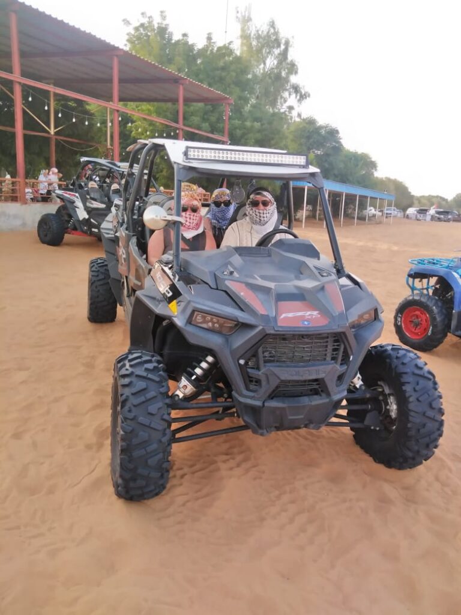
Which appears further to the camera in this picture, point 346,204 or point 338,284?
point 346,204

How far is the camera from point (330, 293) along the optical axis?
2760 mm

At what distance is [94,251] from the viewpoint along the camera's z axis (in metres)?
12.2

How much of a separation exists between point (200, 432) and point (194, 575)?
1404 mm

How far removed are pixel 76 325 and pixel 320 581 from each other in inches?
180

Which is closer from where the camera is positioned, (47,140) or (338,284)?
(338,284)

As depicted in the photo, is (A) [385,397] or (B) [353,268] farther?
(B) [353,268]

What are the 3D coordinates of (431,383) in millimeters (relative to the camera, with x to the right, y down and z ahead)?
(1279, 482, 3139)

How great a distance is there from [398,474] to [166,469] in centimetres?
161

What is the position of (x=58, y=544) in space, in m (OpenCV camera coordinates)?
(-0.90, 1.24, 2.58)

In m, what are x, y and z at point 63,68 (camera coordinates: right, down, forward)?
(-5.60, -8.05, 16.62)

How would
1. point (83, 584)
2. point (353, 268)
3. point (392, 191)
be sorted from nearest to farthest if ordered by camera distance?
1. point (83, 584)
2. point (353, 268)
3. point (392, 191)

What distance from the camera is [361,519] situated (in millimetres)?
2910

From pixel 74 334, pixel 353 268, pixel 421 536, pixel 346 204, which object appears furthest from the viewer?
pixel 346 204

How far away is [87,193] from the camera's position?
1099cm

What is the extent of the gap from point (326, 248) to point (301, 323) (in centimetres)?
1420

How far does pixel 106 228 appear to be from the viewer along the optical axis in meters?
5.75

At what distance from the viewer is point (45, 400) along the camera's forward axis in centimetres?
414

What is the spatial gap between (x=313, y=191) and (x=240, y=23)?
17746mm

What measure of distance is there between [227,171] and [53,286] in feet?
19.8

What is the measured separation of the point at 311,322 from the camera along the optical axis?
258cm

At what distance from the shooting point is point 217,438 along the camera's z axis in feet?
12.3

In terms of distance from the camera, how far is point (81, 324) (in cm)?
628
